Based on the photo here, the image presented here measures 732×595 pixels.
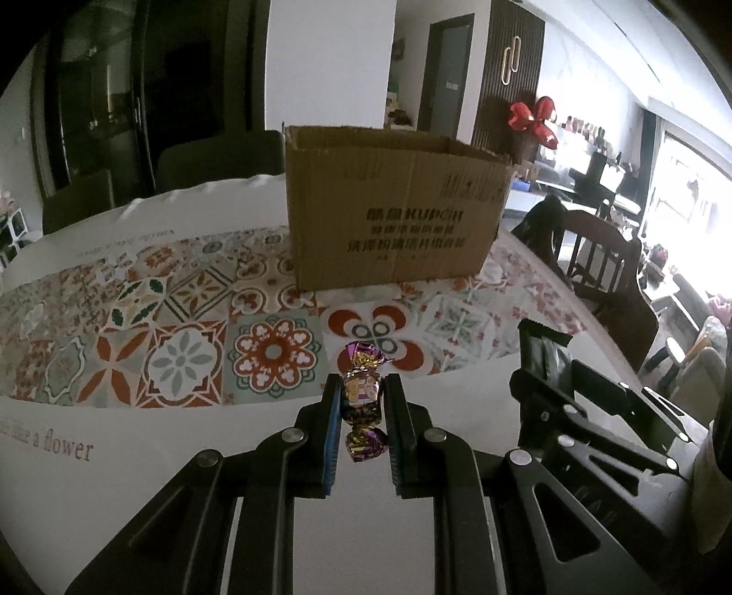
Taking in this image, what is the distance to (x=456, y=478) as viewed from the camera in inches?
2.32

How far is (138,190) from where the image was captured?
1112mm

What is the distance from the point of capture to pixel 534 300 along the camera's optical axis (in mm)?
318

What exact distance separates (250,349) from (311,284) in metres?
0.093

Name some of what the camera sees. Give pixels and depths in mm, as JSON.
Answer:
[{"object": "purple candy", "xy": [363, 398], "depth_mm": 108}]

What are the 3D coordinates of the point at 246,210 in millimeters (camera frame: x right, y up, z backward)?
(-203, 176, -440)

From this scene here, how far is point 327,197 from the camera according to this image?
22.0 centimetres

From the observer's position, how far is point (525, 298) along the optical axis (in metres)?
0.320

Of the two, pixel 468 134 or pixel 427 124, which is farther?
pixel 427 124

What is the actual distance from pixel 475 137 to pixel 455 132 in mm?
293

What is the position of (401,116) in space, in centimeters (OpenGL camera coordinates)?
(50.4, 253.2, -299.2)

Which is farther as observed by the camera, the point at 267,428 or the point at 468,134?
the point at 468,134

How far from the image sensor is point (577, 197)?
2.426 meters

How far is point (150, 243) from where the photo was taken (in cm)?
35.5

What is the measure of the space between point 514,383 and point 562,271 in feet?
1.499

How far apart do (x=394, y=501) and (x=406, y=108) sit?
403.1 centimetres

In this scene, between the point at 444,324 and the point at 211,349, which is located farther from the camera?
the point at 444,324

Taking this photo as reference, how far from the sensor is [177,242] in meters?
0.358
